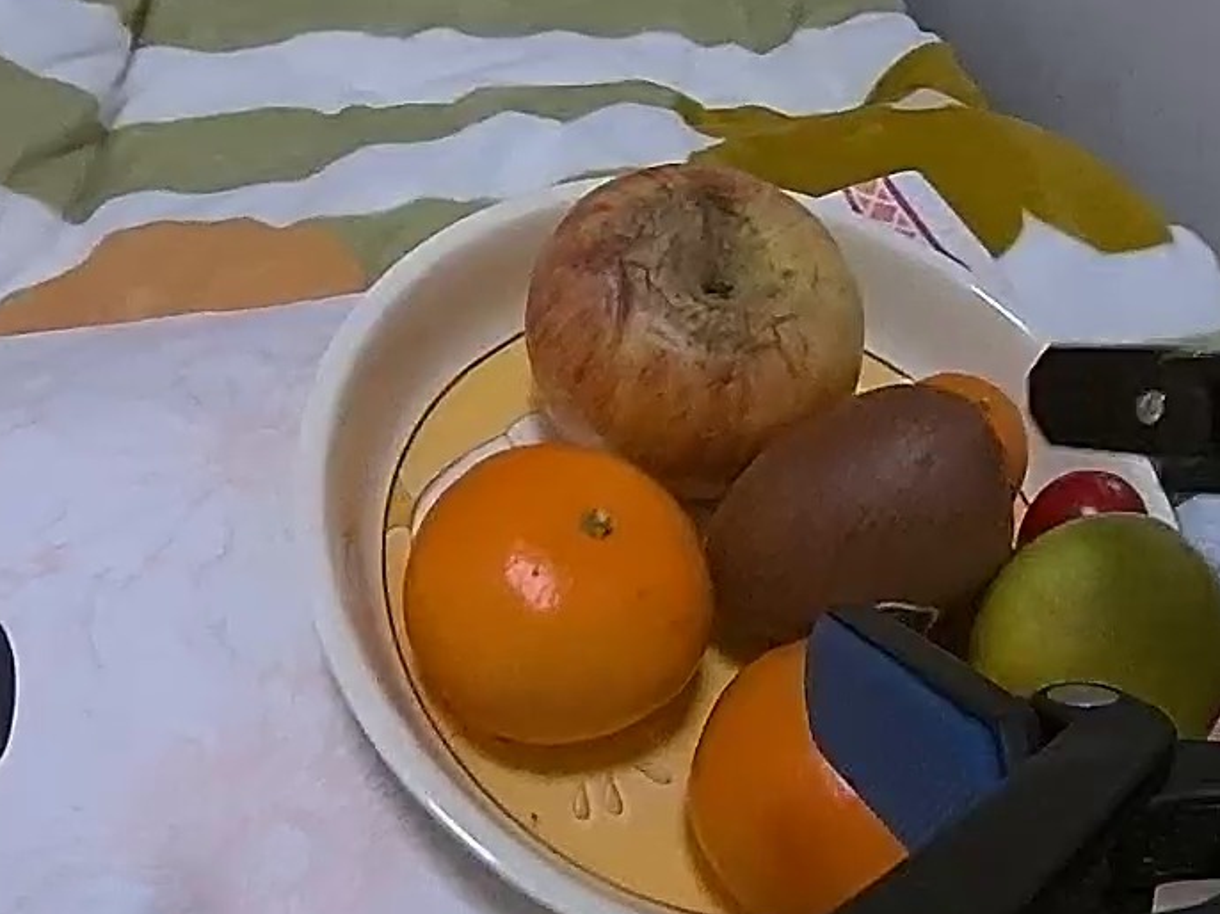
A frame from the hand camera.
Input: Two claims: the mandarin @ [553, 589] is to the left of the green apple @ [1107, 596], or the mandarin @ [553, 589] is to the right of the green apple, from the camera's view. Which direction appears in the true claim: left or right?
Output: left
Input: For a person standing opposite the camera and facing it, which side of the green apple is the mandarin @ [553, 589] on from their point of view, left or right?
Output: right
